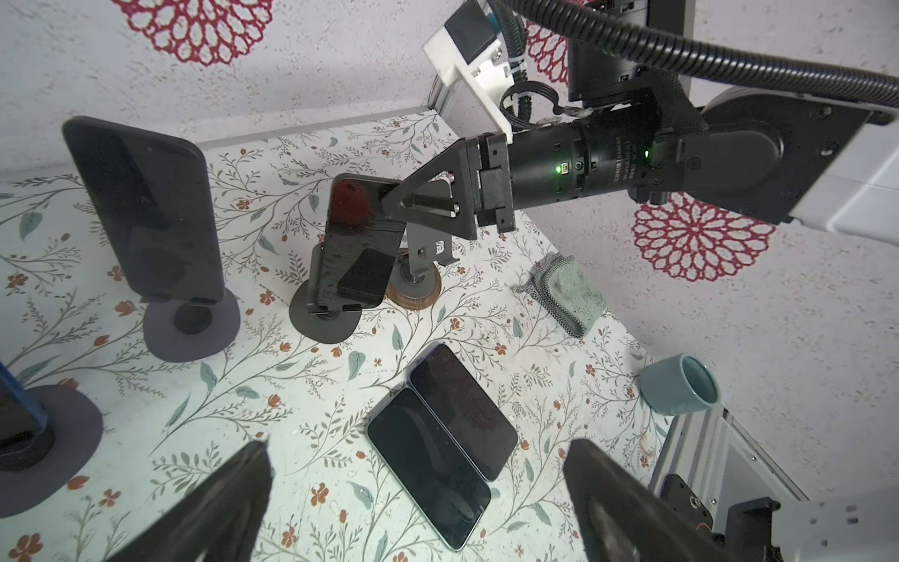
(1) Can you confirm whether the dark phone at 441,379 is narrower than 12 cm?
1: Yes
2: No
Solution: 1
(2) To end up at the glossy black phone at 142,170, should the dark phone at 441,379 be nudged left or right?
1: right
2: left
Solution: 2
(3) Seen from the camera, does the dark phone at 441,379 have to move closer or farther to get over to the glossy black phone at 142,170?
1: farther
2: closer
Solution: 2
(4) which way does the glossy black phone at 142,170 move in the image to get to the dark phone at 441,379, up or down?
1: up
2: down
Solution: 2
